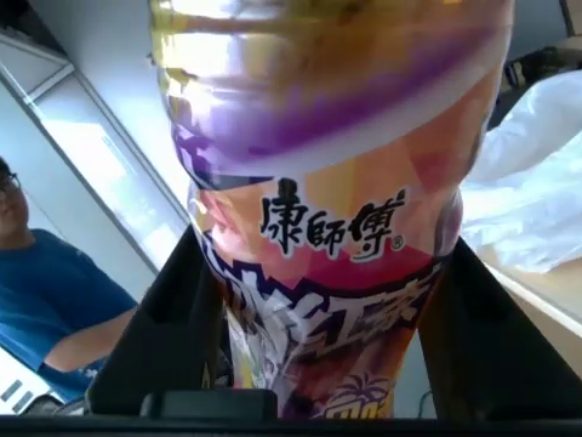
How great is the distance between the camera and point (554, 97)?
0.474 meters

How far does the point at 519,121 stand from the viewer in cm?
48.2

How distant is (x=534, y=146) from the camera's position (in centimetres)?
46.0

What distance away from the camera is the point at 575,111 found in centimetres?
46.1

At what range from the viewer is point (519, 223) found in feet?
1.063

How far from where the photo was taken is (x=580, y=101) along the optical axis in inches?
18.13

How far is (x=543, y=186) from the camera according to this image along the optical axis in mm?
309

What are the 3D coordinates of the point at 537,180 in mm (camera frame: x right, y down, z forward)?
(197, -31, 317)

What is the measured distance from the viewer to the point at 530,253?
313 millimetres

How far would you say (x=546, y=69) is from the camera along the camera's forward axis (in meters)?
0.837
